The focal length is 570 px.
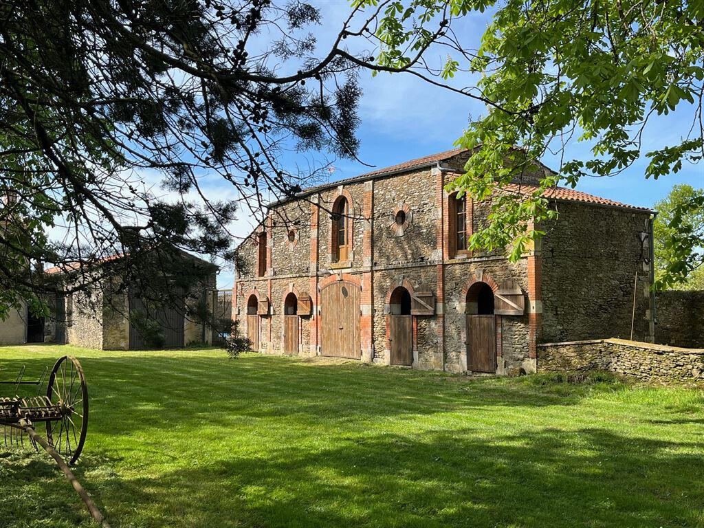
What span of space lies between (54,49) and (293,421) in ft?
21.4

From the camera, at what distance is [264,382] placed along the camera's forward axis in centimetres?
1461

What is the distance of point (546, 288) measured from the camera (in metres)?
15.0

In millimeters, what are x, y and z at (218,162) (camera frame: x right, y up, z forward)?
(-1057, 806, 4543)

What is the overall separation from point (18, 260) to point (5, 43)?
14.4 ft

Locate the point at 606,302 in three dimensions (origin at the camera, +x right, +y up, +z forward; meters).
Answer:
(7.15, -1.07, 16.08)

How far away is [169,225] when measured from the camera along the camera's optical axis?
16.8 ft

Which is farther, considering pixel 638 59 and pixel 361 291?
pixel 361 291

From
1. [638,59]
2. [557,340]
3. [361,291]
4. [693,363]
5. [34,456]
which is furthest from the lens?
[361,291]

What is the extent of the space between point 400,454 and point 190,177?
14.0 ft

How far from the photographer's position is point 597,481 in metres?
6.19

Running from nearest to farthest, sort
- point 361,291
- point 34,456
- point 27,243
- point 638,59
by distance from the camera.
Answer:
point 638,59
point 34,456
point 27,243
point 361,291

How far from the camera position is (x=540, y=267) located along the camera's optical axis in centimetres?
1484

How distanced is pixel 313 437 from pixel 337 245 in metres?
14.2

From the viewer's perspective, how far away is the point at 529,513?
521 centimetres

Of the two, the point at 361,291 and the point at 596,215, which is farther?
the point at 361,291

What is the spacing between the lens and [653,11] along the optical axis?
30.4ft

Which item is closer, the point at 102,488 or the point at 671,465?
the point at 102,488

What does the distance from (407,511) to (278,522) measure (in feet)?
3.83

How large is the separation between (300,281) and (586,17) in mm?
15765

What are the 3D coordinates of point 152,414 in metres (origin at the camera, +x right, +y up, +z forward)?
(-3.44, -2.59, 9.87)

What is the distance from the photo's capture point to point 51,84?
4270 mm

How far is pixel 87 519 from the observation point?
191 inches
